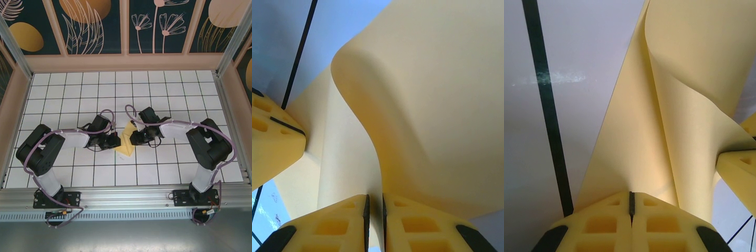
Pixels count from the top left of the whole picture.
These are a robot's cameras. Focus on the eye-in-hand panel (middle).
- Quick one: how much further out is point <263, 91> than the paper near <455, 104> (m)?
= 0.055
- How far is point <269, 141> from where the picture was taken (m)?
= 0.095
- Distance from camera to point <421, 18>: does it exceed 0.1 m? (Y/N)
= N
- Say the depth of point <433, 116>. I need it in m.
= 0.088
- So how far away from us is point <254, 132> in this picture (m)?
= 0.091
